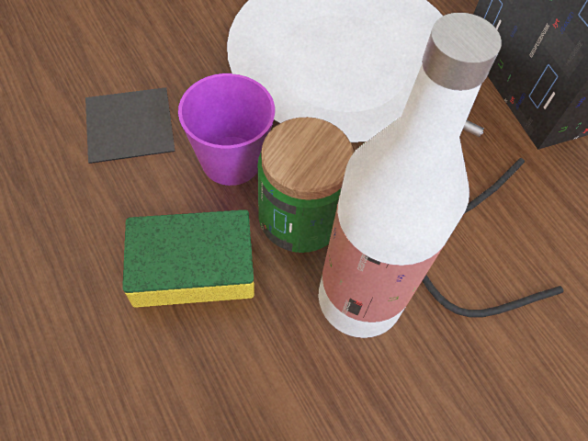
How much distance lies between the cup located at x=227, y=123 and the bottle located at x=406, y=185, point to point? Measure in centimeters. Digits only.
30.2
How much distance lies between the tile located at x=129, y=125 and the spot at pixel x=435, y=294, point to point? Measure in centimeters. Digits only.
34.9
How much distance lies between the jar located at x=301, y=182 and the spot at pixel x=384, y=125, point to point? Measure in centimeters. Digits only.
18.5
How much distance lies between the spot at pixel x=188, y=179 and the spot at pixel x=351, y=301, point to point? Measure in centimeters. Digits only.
22.1
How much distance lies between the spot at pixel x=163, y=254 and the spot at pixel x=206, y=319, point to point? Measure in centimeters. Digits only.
6.7
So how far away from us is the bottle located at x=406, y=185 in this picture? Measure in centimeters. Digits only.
30.2
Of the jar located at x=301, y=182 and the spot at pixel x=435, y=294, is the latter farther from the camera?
Yes.
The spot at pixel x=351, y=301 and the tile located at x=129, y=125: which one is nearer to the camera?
spot at pixel x=351, y=301
